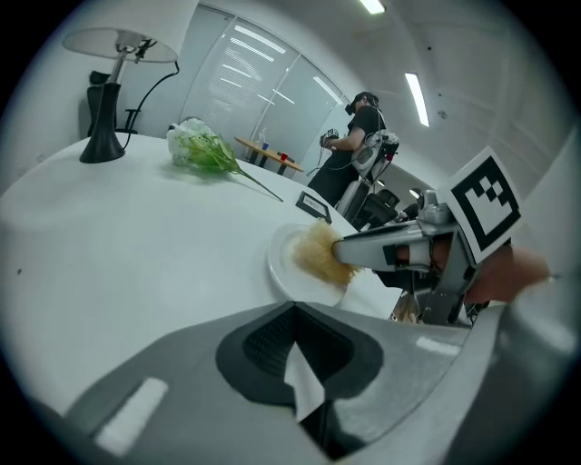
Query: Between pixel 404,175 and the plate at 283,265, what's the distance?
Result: Approximately 444 centimetres.
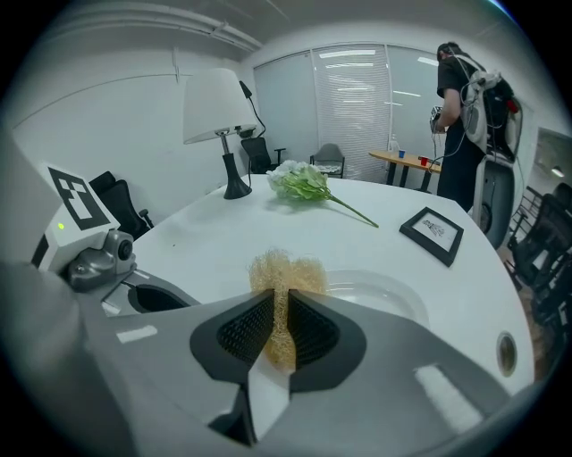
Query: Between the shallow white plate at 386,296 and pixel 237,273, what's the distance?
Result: Approximately 19 centimetres.
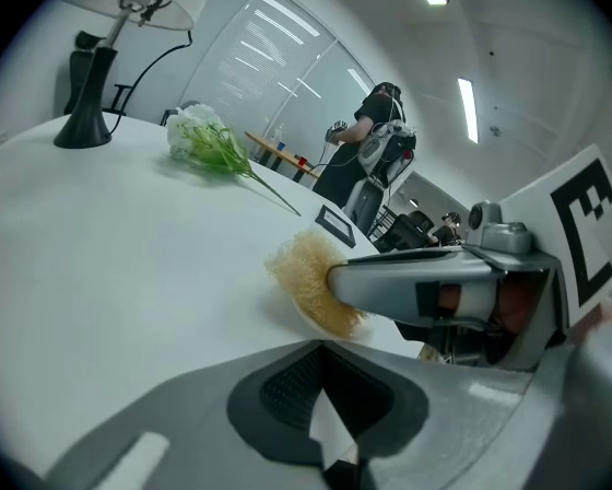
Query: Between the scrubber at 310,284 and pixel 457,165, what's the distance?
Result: Approximately 436 centimetres.
